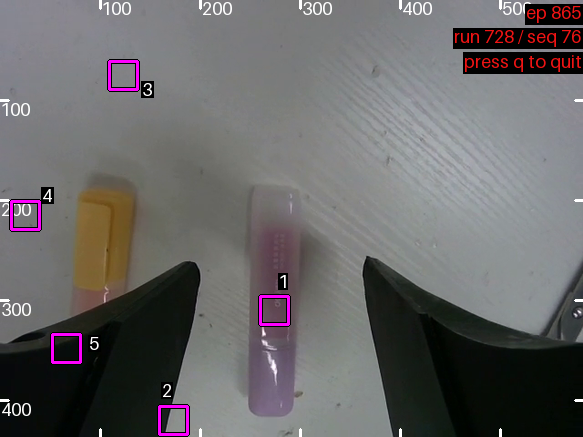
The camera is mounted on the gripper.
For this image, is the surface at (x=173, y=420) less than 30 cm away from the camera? Yes
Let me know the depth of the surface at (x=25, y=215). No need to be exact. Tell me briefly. 17 cm, roughly.
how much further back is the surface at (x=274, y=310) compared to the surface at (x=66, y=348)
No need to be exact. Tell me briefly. It's 11 cm deeper.
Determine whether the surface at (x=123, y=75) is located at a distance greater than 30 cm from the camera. No
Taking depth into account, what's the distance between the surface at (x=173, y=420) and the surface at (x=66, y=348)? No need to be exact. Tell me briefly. Looks like 16 cm.
